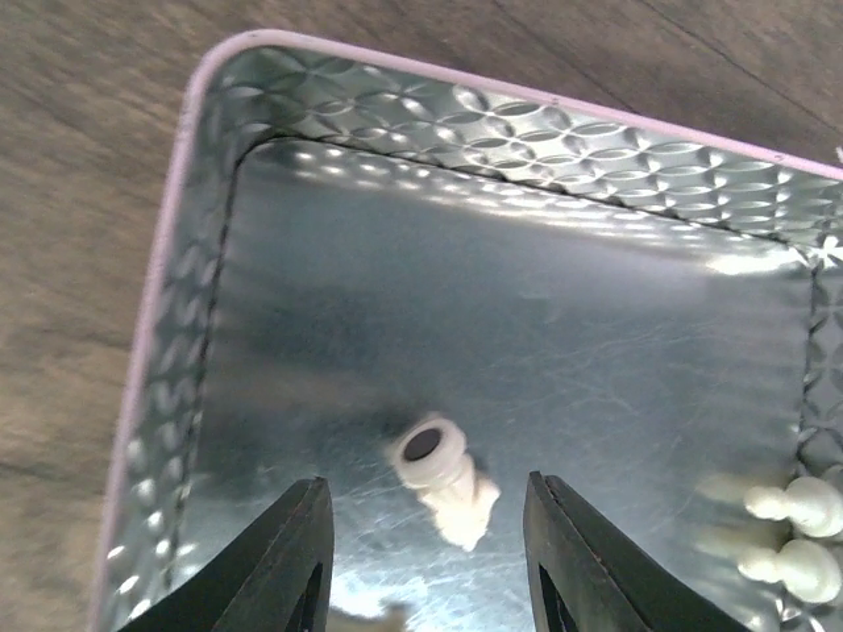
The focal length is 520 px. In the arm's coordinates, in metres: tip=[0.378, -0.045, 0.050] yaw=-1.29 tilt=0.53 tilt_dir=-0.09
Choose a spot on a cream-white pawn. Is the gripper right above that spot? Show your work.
Cream-white pawn: pixel (806, 566)
Going straight down, the gripper lands at: (410, 479)
Offset right in the picture: about 0.109 m
Offset up in the picture: about -0.030 m
Picture right, in the arm's axes = (cos(yaw), sin(yaw)) = (cos(-1.29), sin(-1.29)) = (0.277, -0.961)
Picture up, in the arm's axes = (-sin(yaw), cos(yaw)) = (0.961, 0.277)
Move = offset right * picture right + offset up * picture up = 0.109 * (0.277, -0.961) + (-0.030) * (0.961, 0.277) = (0.001, -0.113) m
Goal = tip + move = (0.378, -0.045) + (0.001, -0.113) = (0.379, -0.158) m
Distance to move = sqrt(0.001^2 + (-0.113)^2) = 0.113 m
Lined up (within 0.02 m)? 0.113 >= 0.02, so no
